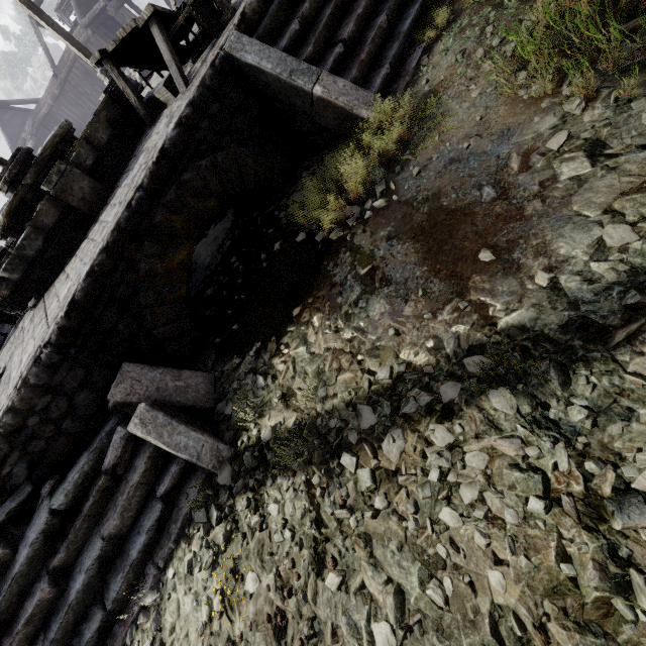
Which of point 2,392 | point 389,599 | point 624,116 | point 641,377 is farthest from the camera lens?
point 2,392

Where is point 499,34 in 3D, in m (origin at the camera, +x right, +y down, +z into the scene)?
(1.77, -2.90, 3.25)

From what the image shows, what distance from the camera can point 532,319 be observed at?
2.06m

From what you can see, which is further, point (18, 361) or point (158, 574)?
point (18, 361)

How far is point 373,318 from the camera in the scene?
9.43 feet

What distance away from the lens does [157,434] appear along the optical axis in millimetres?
3350

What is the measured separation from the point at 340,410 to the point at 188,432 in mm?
1722

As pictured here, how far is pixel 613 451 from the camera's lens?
5.25 ft

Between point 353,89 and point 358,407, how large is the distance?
12.1 feet

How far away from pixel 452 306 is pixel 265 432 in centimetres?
206

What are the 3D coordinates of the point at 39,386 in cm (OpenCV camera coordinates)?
(-308, 69, 351)

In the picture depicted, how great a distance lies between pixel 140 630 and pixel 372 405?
3.28 metres

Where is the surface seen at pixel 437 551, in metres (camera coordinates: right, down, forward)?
(0.67, 1.34, 1.89)

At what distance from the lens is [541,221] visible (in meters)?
2.28

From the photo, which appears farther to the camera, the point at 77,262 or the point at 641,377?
the point at 77,262

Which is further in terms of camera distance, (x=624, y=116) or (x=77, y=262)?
(x=77, y=262)

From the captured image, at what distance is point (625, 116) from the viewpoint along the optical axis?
7.21 feet

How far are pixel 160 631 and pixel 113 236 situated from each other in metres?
3.98

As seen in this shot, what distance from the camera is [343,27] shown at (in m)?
4.12

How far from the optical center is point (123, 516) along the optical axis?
3379 mm

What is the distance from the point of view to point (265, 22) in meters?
4.01

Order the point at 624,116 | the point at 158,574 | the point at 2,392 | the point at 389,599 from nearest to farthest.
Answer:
the point at 389,599 → the point at 624,116 → the point at 158,574 → the point at 2,392

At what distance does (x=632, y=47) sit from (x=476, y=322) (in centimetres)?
228
